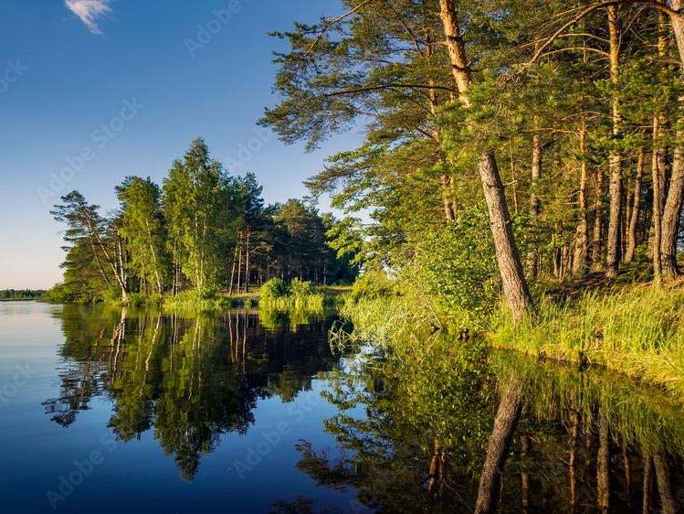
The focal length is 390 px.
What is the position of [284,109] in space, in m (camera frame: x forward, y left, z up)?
(10.95, 1.65, 4.19)

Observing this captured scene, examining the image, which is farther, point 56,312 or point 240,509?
point 56,312

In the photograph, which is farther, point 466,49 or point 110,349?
point 466,49

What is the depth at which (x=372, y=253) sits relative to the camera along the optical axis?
46.1ft

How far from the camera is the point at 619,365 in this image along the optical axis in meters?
6.78

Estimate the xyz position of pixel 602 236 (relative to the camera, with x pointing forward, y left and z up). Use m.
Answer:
(19.71, -12.93, 1.02)

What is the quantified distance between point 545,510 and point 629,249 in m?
15.9

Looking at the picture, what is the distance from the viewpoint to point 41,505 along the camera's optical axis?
9.17 feet

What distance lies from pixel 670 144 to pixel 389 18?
8.74 m

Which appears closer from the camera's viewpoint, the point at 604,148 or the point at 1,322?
the point at 604,148

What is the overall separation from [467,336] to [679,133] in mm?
7180

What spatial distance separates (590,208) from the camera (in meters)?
13.3

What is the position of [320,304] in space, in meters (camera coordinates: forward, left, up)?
(28.63, 1.68, -3.49)

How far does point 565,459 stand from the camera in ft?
11.7

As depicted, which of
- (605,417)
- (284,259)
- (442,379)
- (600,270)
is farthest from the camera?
(284,259)

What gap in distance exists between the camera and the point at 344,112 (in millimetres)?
12298

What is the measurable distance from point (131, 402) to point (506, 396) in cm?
519

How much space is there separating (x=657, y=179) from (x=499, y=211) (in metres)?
7.12

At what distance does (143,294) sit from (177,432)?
38536 mm

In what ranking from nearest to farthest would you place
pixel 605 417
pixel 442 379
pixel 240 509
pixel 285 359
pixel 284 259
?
pixel 240 509
pixel 605 417
pixel 442 379
pixel 285 359
pixel 284 259

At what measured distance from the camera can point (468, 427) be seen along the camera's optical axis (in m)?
4.42

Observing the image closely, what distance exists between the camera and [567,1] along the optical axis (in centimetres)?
927

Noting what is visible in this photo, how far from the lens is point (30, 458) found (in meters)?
3.56
